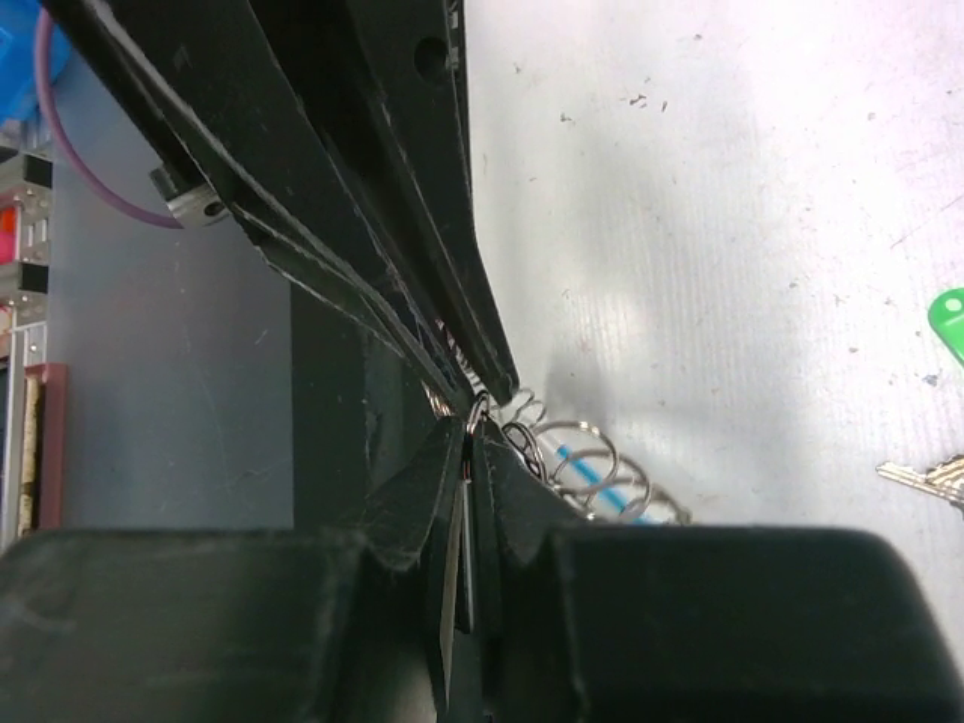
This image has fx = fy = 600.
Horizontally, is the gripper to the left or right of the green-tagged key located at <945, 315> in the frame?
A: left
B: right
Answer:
A
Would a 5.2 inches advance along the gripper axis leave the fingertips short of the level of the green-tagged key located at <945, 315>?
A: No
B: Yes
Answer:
A
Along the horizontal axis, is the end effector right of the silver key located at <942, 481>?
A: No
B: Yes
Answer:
A
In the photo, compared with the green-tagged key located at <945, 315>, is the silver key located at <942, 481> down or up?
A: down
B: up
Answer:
A
